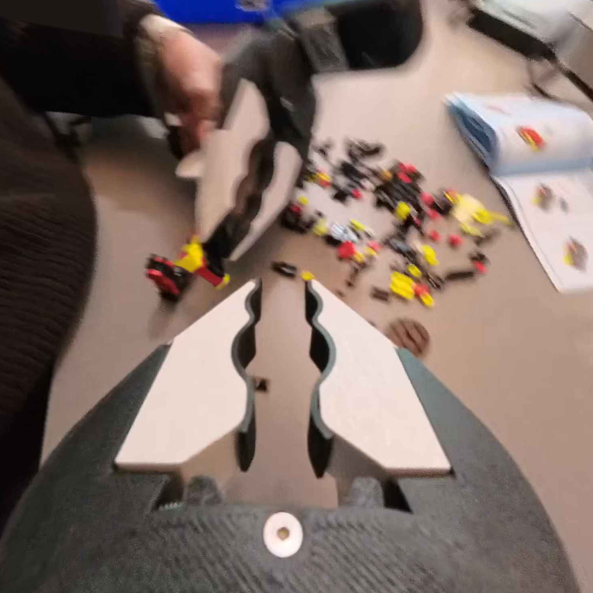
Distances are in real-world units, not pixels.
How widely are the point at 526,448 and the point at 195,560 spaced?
23.3cm

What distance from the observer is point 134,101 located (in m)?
0.301

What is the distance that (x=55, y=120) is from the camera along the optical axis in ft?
1.135

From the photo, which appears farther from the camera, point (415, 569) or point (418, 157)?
point (418, 157)

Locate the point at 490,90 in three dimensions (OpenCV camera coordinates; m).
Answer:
(0.235, -0.249, 0.417)

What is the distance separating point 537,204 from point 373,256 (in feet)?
0.565

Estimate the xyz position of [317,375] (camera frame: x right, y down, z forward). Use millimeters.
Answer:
(14, 56, 222)

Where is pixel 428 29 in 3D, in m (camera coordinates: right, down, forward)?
(0.189, -0.382, 0.495)

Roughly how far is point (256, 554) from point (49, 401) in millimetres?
239

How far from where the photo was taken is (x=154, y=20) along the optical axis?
263mm

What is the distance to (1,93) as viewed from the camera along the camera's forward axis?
9.82 inches

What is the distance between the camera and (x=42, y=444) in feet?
0.673

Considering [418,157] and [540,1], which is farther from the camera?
[540,1]

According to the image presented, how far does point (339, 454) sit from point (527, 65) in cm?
58.6

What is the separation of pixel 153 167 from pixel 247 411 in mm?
322

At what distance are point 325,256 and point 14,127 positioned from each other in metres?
0.264

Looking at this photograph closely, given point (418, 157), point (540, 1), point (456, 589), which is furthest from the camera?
point (540, 1)

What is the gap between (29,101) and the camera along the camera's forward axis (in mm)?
299

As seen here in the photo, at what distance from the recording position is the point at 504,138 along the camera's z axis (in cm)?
32.2

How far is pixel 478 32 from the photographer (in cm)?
49.5

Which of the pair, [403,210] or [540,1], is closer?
[403,210]

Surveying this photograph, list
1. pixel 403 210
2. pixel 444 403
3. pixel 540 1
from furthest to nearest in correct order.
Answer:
1. pixel 540 1
2. pixel 403 210
3. pixel 444 403

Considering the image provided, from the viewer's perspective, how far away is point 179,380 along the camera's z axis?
80 mm
